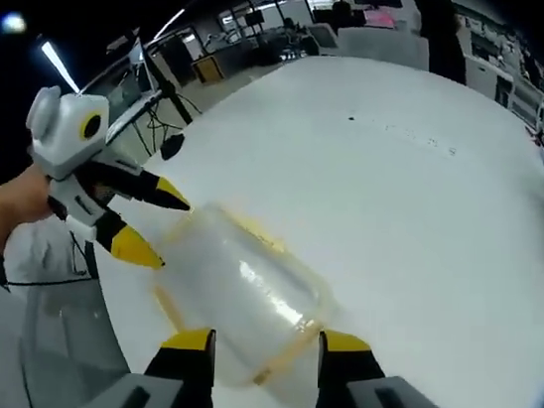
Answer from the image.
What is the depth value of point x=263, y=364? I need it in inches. 6.5
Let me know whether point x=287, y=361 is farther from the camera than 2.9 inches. Yes
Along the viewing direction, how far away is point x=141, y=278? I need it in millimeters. 280
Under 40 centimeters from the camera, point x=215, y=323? Yes
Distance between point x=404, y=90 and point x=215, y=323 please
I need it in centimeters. 67.0
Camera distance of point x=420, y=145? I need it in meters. 0.291
